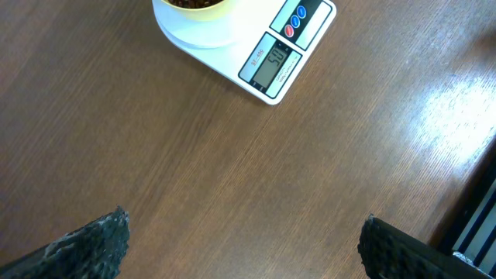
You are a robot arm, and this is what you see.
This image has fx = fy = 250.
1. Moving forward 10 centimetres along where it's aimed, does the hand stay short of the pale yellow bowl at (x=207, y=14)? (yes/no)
yes
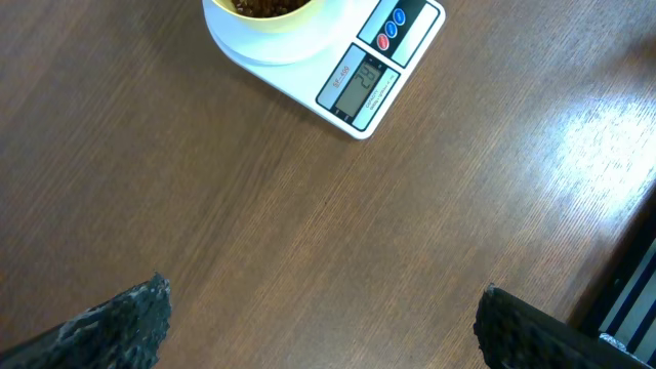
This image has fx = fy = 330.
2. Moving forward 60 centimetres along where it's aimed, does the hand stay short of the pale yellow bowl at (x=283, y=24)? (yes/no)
no
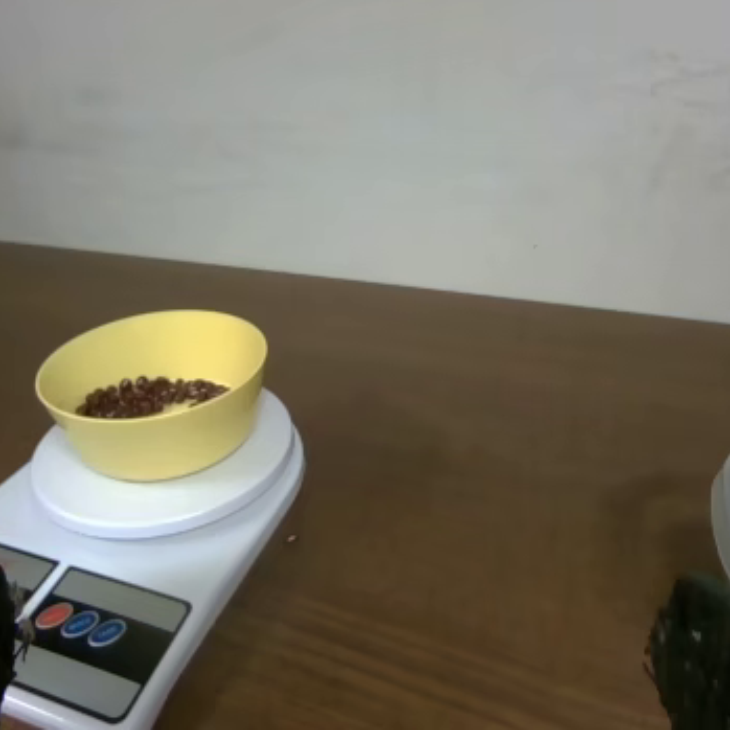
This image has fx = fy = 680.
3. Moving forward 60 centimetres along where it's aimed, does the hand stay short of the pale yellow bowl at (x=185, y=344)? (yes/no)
no
